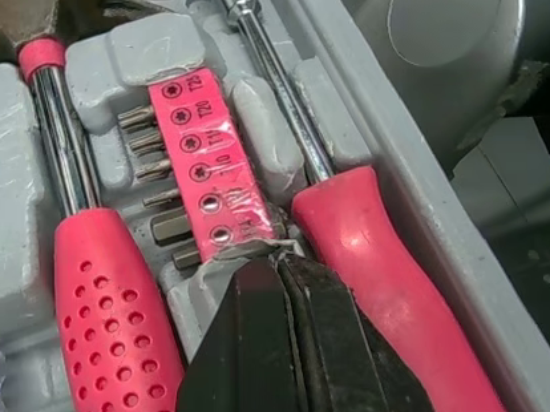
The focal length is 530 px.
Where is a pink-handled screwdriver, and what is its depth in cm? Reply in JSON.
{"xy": [391, 283], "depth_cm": 8.9}
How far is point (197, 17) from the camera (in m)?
0.131
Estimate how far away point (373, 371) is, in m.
0.065
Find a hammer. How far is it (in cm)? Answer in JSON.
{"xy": [57, 165], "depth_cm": 11.0}
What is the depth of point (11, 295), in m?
0.096
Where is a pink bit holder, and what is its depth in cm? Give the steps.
Position in the image: (203, 160)
Opposite edges: (174, 173), (243, 150)
Span in the image = √((243 − 174)² + (173 − 150)²) = 73 px
True span ≈ 1.4 cm
Depth = focal length × true span / span in the image = 530 × 1.4 / 73 = 10.2 cm
